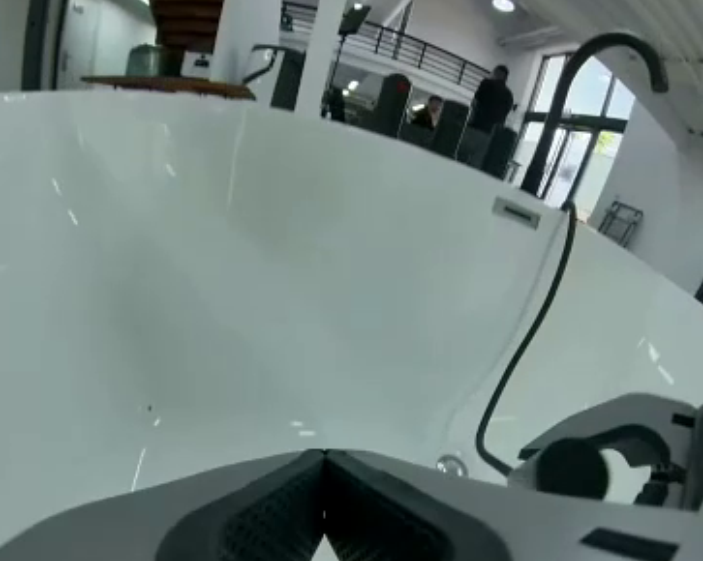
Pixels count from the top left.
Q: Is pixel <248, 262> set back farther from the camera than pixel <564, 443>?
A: Yes
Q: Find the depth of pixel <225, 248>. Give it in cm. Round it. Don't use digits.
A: Thirty-nine centimetres
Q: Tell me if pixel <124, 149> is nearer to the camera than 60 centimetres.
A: Yes
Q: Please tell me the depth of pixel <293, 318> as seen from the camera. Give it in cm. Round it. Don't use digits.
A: Forty-four centimetres
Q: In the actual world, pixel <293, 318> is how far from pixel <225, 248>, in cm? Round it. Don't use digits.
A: Fourteen centimetres
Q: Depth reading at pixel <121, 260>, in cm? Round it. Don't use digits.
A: Thirty-three centimetres
